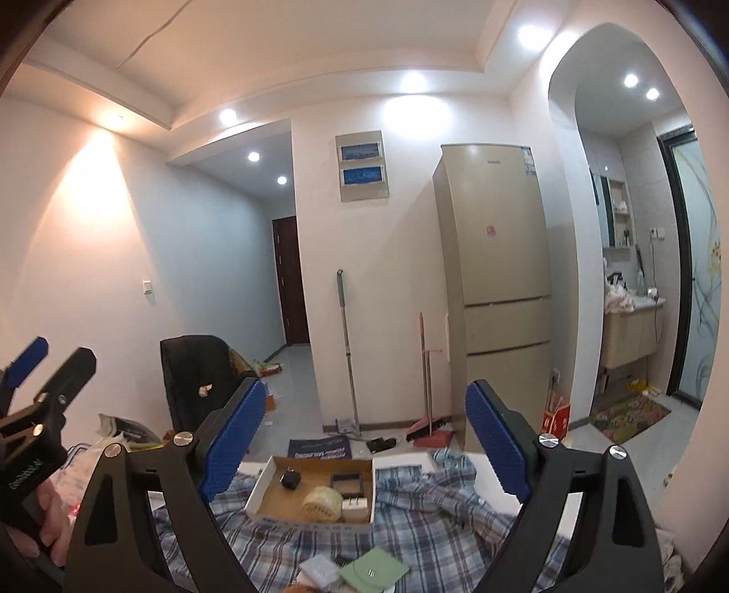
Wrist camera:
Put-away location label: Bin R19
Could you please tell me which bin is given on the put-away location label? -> The label gives bin R19.
Which is farther out, the white block at [355, 507] or the small black cube-shaped plug at [290, 480]? Reply in plain English. -> The small black cube-shaped plug.
The blue-and-white plaid cloth at [438, 516] is how far from the camera? Reply in plain English. -> Close to 0.39 metres.
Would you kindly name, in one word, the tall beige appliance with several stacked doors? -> Refrigerator
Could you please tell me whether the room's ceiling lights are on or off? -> The ceiling lights are on.
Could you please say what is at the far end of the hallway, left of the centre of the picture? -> It is a dark brown door.
